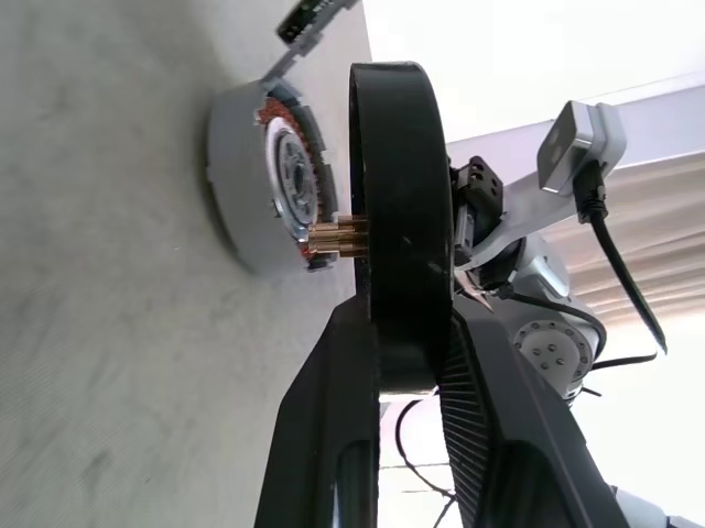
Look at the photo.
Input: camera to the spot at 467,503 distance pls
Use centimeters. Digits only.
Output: 7.0
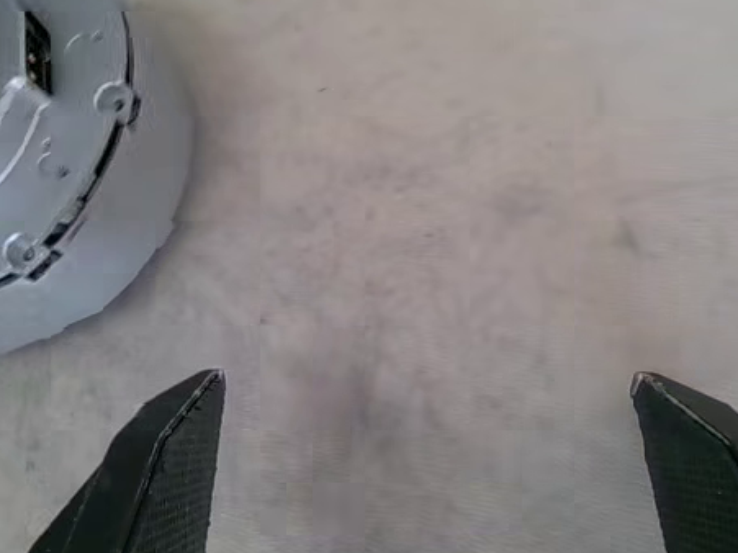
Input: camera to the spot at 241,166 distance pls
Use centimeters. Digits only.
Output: 16.0
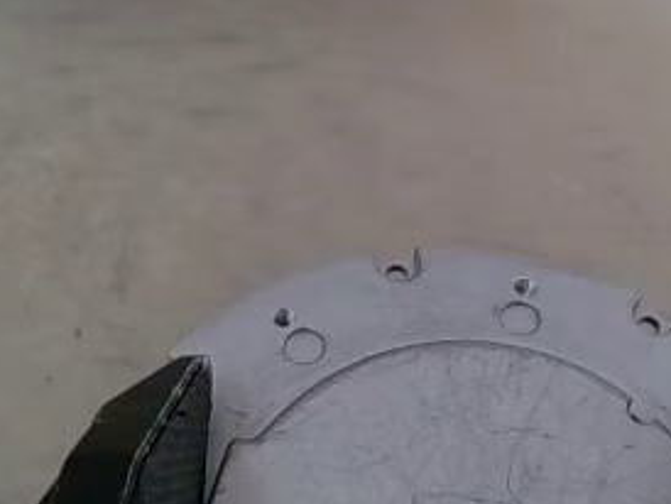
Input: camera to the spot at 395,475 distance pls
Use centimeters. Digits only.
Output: 10.1
